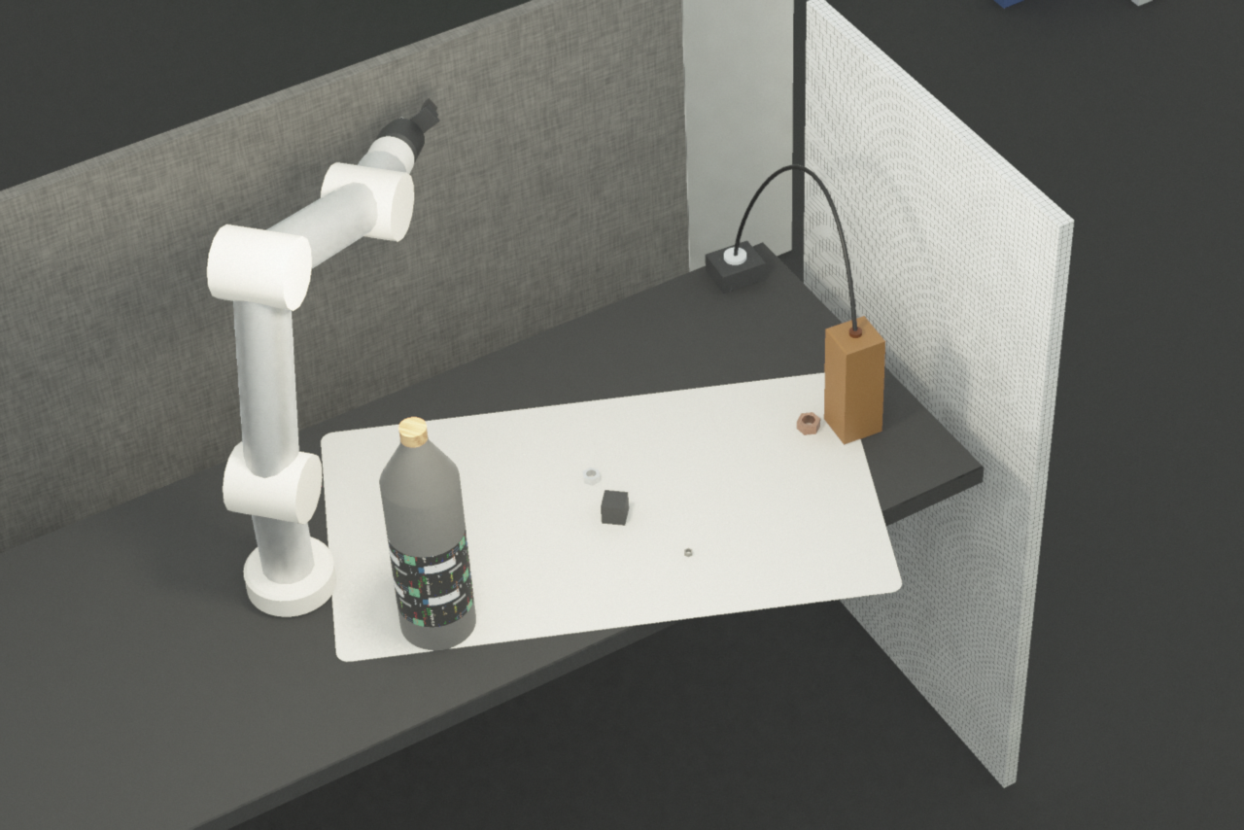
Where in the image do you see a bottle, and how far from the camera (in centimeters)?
(428, 541), 283.6 centimeters

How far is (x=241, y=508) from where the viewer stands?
290.9 cm

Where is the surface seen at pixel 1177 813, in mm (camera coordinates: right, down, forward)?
(762, 548, 3568)

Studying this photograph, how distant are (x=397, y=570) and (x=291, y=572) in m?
0.161

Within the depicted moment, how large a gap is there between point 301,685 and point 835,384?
2.410 ft

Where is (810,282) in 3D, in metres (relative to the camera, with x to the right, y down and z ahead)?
(0.257, -0.181, 3.551)

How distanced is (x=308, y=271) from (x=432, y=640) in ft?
1.487

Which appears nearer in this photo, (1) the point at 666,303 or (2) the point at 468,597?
(2) the point at 468,597

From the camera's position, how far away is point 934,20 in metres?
4.935

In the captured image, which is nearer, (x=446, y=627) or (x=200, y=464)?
(x=446, y=627)

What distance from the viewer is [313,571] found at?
9.866ft

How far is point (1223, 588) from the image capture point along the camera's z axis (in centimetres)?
386.4

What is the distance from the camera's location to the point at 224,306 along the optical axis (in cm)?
334.0

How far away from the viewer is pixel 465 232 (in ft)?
11.413

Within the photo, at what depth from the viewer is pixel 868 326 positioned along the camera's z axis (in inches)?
122.08

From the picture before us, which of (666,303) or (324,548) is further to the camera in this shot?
(666,303)

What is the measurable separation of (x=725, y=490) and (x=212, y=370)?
728 mm

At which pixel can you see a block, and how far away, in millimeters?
(614,507), 3072 millimeters

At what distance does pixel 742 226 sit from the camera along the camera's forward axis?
333.4cm
